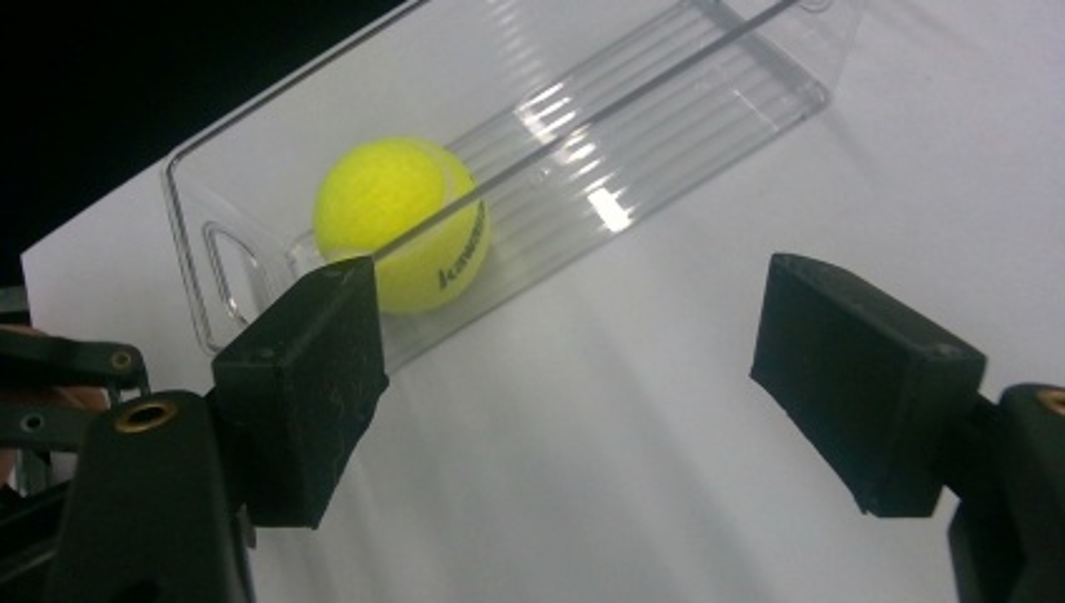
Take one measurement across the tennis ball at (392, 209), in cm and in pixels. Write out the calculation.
Real size ≈ 6.4 cm
Edges: (340, 161), (470, 280)
Size in pixels = √((470 − 340)² + (280 − 161)²) = 176 px
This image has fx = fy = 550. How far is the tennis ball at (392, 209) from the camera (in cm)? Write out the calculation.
Depth = focal length × real size / size in pixels = 550 × 6.4 / 176 = 20.0 cm
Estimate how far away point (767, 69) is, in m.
0.230
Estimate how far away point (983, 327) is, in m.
0.184
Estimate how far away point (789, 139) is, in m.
0.231
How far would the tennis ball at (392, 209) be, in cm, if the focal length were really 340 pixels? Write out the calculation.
Depth = focal length × real size / size in pixels = 340 × 6.4 / 176 = 12.4 cm
